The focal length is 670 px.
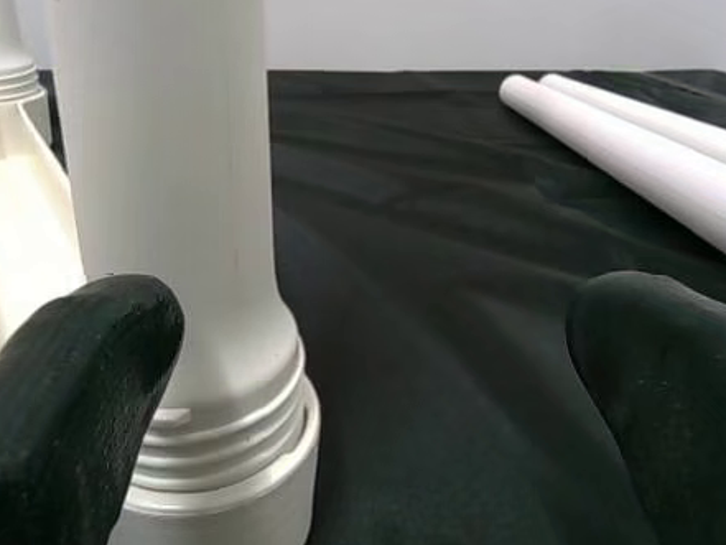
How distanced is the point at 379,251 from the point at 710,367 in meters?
0.244

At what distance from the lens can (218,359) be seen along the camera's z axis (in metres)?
0.125

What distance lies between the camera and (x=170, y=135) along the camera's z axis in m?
0.108

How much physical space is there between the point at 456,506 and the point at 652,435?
0.107 meters

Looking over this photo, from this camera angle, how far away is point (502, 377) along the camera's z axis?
0.759 ft

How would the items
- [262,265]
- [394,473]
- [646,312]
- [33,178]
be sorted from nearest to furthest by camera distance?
[646,312]
[262,265]
[394,473]
[33,178]

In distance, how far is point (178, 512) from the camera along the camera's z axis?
130 millimetres

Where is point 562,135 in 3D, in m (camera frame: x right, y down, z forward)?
(0.134, -0.093, 0.451)

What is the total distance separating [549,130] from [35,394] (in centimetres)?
46.2

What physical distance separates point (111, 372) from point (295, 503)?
8.6 centimetres

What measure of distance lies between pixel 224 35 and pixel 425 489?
131 millimetres

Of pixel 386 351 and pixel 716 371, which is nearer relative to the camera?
pixel 716 371

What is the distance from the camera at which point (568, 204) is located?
376 millimetres

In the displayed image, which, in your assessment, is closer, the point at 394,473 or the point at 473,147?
the point at 394,473

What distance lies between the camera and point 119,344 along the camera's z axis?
0.075 m

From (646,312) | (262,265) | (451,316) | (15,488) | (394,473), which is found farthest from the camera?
(451,316)

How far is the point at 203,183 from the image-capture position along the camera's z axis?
0.114 metres

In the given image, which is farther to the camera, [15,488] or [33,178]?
[33,178]

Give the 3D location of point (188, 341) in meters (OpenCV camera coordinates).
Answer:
(-0.033, 0.013, 0.123)

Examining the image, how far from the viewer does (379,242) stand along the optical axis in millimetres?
322

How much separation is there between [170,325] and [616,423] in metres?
0.064

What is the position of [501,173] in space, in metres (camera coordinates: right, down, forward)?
(0.086, -0.062, 0.419)

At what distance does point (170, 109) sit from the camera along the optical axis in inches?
4.21
